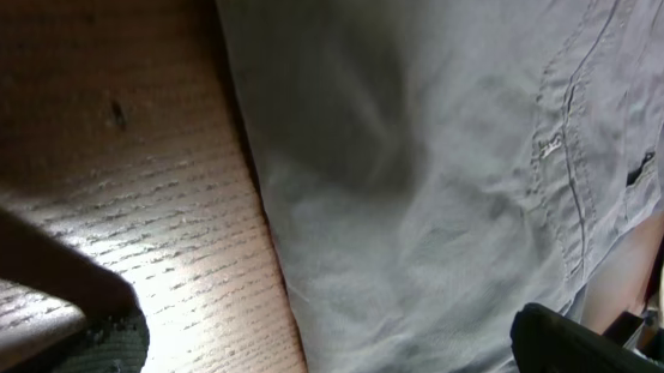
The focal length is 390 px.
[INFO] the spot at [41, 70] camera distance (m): 0.070
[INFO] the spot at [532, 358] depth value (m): 0.087
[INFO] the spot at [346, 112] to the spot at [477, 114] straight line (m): 0.056
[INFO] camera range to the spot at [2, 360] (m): 0.081
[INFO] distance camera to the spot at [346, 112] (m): 0.099
